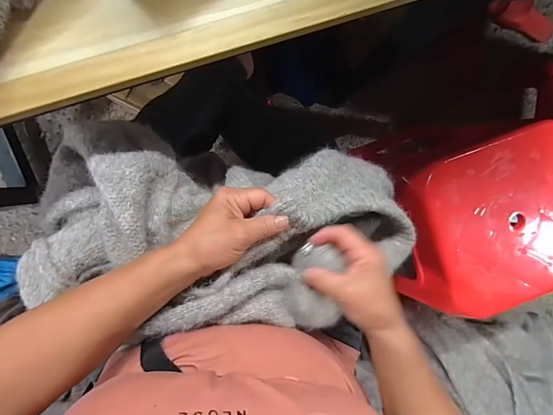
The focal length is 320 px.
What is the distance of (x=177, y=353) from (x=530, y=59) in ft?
4.284

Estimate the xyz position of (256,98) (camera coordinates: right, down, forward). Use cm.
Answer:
(-6.6, -36.7, 108.1)

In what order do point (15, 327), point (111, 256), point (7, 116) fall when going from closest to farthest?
point (15, 327), point (7, 116), point (111, 256)

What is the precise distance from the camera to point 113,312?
252 millimetres

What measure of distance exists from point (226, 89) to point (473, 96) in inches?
36.36

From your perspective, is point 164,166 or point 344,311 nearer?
point 344,311

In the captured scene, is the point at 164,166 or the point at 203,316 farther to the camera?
the point at 164,166

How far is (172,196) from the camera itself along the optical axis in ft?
1.158

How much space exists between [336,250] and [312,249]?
2.5 cm

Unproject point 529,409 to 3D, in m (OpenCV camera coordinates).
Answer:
(0.589, 0.471, 0.731)

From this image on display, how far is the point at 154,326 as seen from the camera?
11.71 inches

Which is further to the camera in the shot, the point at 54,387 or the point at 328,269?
the point at 328,269

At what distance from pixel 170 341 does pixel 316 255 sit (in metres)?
0.161

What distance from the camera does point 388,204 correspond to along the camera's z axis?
379 mm

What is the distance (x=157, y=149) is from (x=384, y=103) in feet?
2.691

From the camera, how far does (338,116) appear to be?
101.6 centimetres

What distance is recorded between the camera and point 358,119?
101.6 cm

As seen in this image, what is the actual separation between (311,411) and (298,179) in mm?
227

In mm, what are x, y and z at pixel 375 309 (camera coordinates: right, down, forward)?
(92, 95, 295)

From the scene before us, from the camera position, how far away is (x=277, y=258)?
1.170 ft

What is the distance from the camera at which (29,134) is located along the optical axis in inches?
35.88

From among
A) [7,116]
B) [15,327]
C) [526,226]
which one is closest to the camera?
[15,327]

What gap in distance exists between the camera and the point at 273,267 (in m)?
0.327
